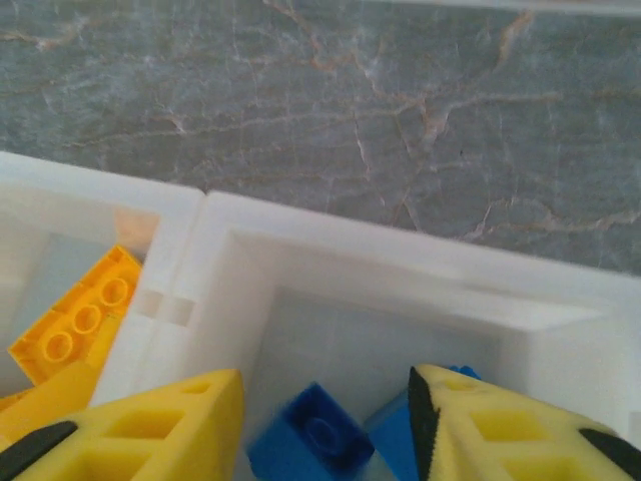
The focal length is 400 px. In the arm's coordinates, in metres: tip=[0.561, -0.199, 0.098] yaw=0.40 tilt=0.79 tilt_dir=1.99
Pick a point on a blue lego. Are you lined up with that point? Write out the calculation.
Blue lego: pixel (312, 443)
Spot straight below the gripper: (325, 384)
Gap right in the image ≈ -0.004 m
Gap up in the image ≈ -0.018 m
Image right, in the arm's axes = (cos(yaw), sin(yaw)) = (cos(0.40), sin(0.40)) = (0.921, 0.389)
Image up, in the arm's axes = (-sin(yaw), cos(yaw)) = (-0.389, 0.921)
Move = gap right × image right + gap up × image up = -0.004 × (0.921, 0.389) + (-0.018) × (-0.389, 0.921) = (0.003, -0.018) m
New position = tip + move = (0.561, -0.199) + (0.003, -0.018) = (0.564, -0.217) m
Distance to move = √(0.003² + (-0.018)²) = 0.018 m
Lined up (within 0.02 m)? 0.018 < 0.02, so yes
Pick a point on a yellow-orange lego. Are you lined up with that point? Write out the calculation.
Yellow-orange lego: pixel (78, 328)
Spot straight below the gripper: (325, 384)
Gap right in the image ≈ -0.107 m
Gap up in the image ≈ 0.024 m
Image right, in the arm's axes = (cos(yaw), sin(yaw)) = (cos(0.40), sin(0.40)) = (0.921, 0.389)
Image up, in the arm's axes = (-sin(yaw), cos(yaw)) = (-0.389, 0.921)
Move = gap right × image right + gap up × image up = -0.107 × (0.921, 0.389) + 0.024 × (-0.389, 0.921) = (-0.108, -0.020) m
New position = tip + move = (0.561, -0.199) + (-0.108, -0.020) = (0.453, -0.219) m
Distance to move = √((-0.108)² + (-0.020)²) = 0.110 m
Lined up (within 0.02 m)? 0.110 ≥ 0.02, so no
